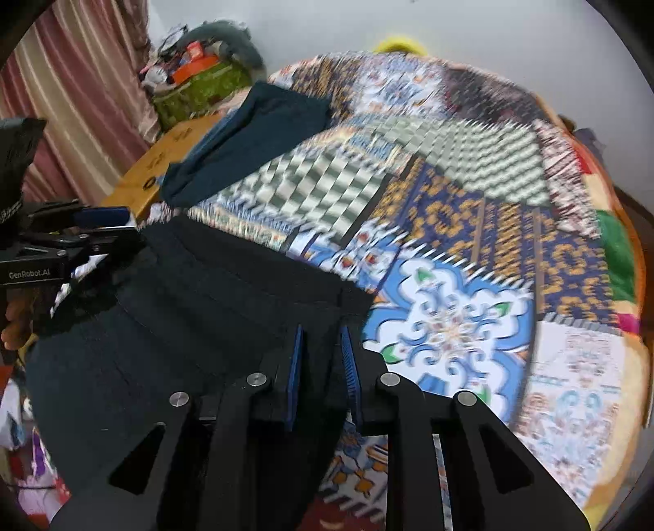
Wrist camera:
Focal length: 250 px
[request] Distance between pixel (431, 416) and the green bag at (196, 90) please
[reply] 162.5cm
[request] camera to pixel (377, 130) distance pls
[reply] 27.9cm
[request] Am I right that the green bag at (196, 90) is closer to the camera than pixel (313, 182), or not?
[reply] no
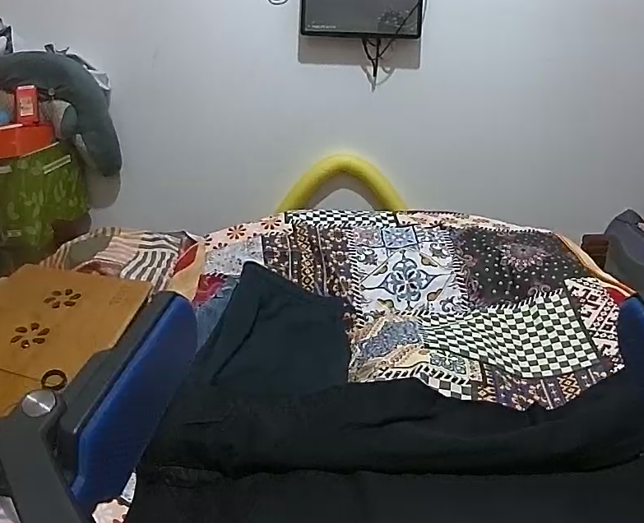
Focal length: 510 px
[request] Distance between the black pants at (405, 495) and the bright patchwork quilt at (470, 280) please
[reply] 55.8cm
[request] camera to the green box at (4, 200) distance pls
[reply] 141.3cm
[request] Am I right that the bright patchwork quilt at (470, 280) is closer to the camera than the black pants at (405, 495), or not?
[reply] no
